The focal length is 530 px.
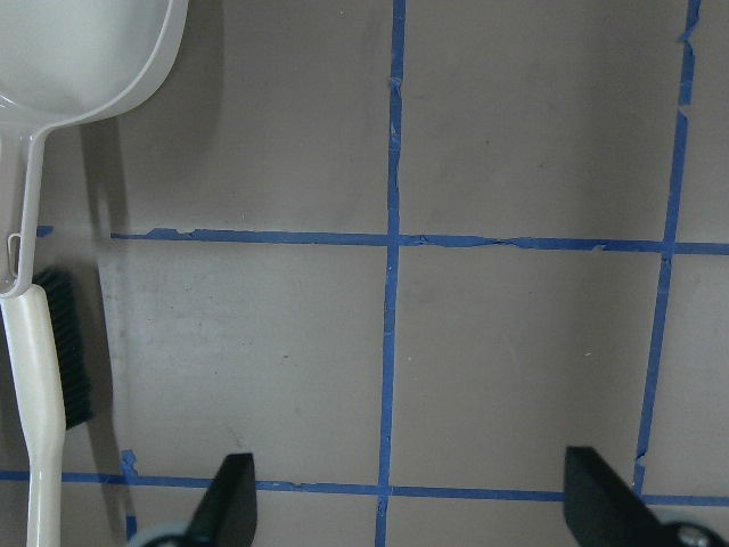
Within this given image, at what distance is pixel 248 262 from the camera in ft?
1.532

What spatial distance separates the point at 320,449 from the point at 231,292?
0.553 ft

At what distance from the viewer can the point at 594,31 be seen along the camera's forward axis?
42.4 centimetres

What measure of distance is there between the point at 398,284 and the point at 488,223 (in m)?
0.093

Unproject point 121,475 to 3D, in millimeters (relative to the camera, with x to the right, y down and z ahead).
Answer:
(-236, 194, 508)

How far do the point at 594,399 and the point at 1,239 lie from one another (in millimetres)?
504

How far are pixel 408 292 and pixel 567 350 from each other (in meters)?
0.152

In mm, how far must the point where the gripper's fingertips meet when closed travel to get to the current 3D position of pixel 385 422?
339

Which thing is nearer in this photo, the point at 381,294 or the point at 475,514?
the point at 381,294

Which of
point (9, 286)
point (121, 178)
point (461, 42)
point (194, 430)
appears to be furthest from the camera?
point (194, 430)

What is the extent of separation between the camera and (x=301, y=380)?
1.590 ft

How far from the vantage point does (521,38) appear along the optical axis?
42.7 centimetres

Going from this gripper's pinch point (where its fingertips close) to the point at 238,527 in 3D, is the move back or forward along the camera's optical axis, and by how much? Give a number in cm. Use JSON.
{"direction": "back", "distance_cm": 3.1}

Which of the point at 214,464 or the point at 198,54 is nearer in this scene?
the point at 198,54

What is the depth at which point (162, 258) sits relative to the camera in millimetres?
469

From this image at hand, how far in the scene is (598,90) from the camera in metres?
0.432

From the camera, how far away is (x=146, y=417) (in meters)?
0.496

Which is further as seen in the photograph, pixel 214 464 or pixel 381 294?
pixel 214 464

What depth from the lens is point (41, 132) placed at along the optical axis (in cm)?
40.0

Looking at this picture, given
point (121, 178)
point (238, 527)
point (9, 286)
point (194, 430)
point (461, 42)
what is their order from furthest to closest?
point (194, 430) → point (121, 178) → point (461, 42) → point (9, 286) → point (238, 527)

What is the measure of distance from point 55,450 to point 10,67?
0.325 metres

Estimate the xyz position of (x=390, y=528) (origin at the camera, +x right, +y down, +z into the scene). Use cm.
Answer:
(2.2, 24.4, 50.8)

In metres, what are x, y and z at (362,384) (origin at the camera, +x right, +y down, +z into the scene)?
(-0.004, 0.101, 0.484)

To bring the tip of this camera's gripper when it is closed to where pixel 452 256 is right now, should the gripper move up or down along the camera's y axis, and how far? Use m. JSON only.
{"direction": "up", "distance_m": 0.072}

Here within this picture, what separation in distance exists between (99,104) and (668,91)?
0.471 meters

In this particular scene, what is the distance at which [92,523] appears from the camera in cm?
51.8

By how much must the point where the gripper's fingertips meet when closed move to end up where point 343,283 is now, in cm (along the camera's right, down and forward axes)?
(-3.2, -4.9, 30.7)
